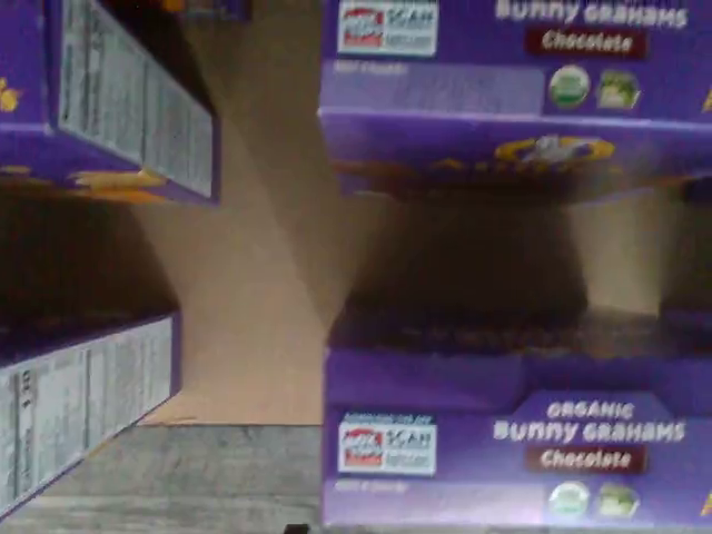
depth at pixel <217, 234> ... 37.4cm.
line length pixel <504, 374> to pixel <29, 28> ... 14.9cm.
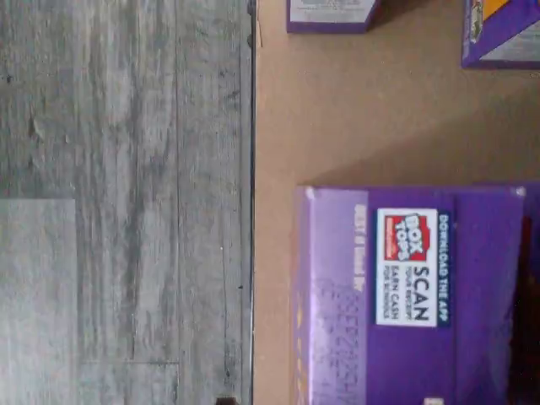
depth at pixel <116, 87> ... 37.9cm.
line length pixel <116, 87> to pixel <164, 177> ... 7.5cm.
